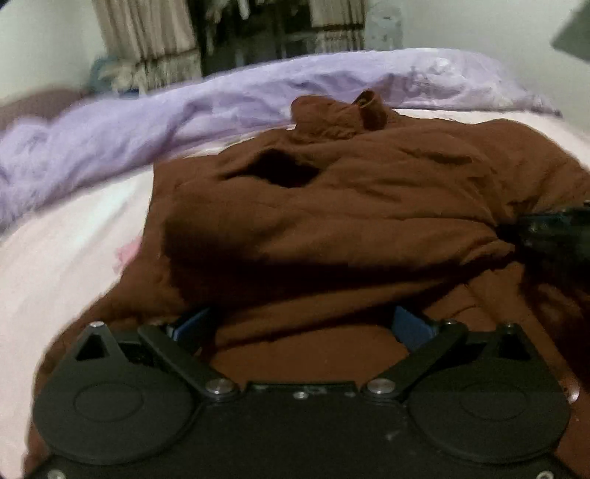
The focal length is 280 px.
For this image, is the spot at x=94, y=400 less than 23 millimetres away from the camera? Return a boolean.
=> False
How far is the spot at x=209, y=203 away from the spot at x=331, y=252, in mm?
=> Around 61 millimetres.
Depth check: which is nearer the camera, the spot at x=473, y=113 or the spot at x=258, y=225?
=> The spot at x=258, y=225 is the nearer one.
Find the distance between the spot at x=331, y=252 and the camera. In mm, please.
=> Close to 123 millimetres.
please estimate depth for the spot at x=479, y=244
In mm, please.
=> 131 millimetres or so.
